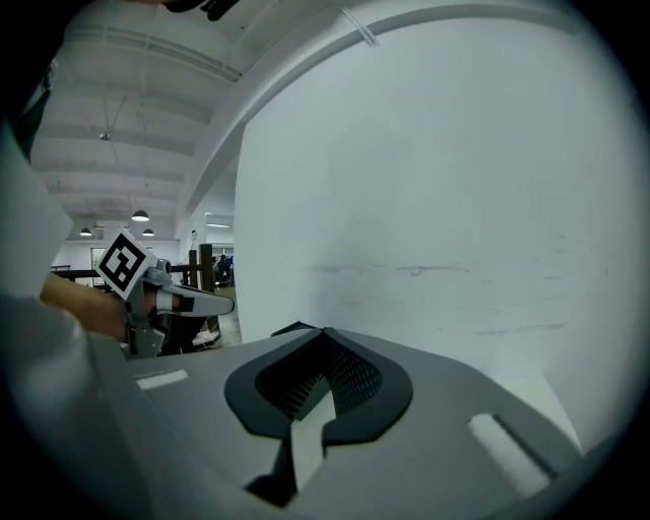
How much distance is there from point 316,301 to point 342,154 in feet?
1.581

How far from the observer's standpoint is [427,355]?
64mm

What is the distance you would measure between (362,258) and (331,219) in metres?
0.151

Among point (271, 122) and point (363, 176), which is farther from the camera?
point (271, 122)

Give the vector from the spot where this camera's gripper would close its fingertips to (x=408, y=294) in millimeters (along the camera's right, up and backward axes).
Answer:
(206, -38, -233)

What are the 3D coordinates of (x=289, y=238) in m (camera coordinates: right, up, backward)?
(-0.137, 0.070, -0.569)

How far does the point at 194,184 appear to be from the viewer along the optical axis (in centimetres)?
185.4

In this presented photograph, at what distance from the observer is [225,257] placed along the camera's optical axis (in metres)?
5.012

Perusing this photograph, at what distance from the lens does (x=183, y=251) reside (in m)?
3.743

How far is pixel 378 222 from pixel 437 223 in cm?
14.2

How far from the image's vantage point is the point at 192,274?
216.8 cm

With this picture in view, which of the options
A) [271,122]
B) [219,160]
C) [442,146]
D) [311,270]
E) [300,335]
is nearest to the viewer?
[300,335]

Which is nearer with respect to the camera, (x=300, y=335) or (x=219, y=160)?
(x=300, y=335)

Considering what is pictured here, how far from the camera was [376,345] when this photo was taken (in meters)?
0.080

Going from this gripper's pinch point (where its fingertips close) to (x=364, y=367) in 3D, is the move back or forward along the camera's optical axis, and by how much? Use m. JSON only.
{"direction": "back", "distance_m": 0.040}

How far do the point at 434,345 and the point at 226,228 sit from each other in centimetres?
584.6

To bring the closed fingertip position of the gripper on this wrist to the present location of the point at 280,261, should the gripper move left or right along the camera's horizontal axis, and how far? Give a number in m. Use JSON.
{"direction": "left", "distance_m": 0.176}

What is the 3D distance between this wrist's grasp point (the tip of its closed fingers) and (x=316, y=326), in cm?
44.4

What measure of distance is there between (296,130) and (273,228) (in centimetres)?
44.1

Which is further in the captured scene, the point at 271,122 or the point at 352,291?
the point at 271,122

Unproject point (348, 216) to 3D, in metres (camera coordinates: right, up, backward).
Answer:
(0.064, 0.113, -0.427)

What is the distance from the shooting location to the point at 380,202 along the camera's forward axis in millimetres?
373

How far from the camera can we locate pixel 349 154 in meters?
0.414

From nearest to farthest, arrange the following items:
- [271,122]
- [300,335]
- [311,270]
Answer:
[300,335] < [311,270] < [271,122]

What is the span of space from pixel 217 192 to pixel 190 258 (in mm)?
2389

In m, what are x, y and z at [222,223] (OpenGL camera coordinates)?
(-3.384, 1.070, -4.428)

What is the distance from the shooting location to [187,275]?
1525 millimetres
